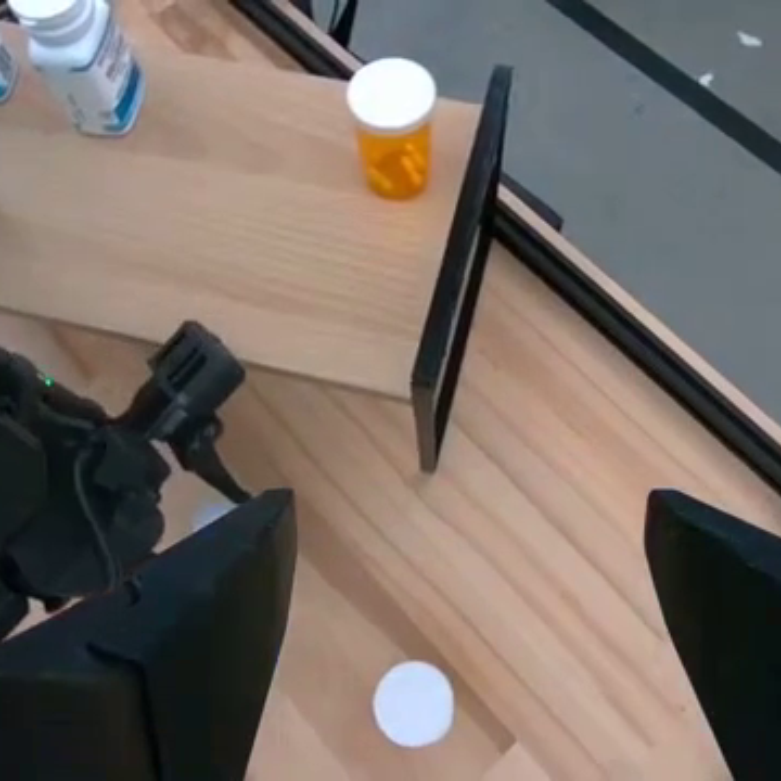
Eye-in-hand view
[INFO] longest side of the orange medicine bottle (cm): 7
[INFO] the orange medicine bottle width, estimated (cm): 4
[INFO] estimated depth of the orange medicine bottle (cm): 35
